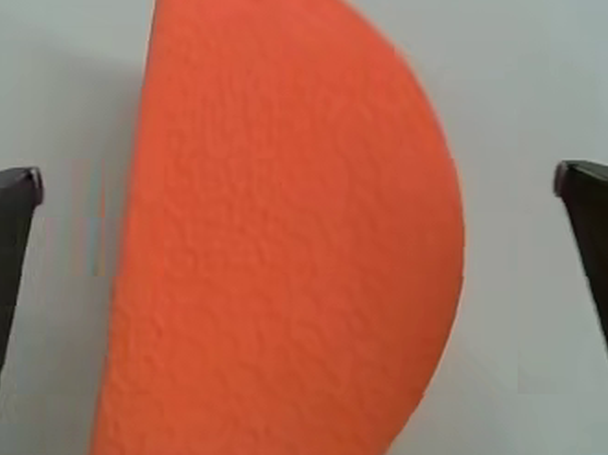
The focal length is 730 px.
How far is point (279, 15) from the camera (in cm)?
11.7
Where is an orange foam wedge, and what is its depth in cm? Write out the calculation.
Pixel: (277, 293)
Opposite edges: (122, 249), (457, 299)
Size in the image = √((457 − 122)² + (299 − 249)²) = 339 px
Actual size ≈ 4.6 cm
Distance = focal length × actual size / size in the image = 730 × 4.6 / 339 = 9.9 cm
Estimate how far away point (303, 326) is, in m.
0.094
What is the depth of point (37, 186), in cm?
10.2
